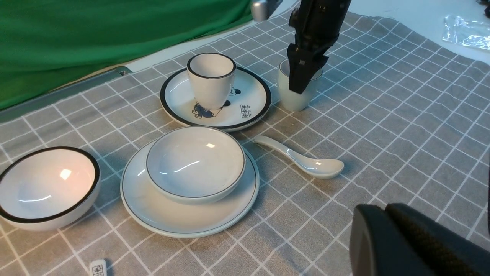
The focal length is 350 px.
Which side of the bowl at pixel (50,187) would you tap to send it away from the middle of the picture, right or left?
right

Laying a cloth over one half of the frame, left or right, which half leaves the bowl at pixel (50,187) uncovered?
right

